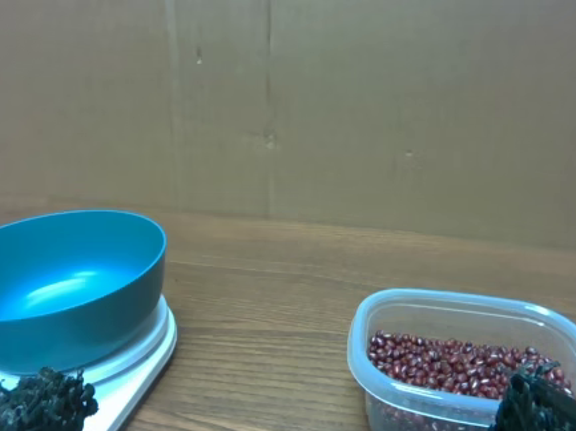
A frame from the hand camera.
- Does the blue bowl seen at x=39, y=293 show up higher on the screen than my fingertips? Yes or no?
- Yes.
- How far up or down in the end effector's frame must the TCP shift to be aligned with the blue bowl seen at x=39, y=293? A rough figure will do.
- Down by 5 in.
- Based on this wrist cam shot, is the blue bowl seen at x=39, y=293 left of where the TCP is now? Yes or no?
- yes
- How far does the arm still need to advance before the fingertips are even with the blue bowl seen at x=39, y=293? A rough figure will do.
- Approx. 10 in.
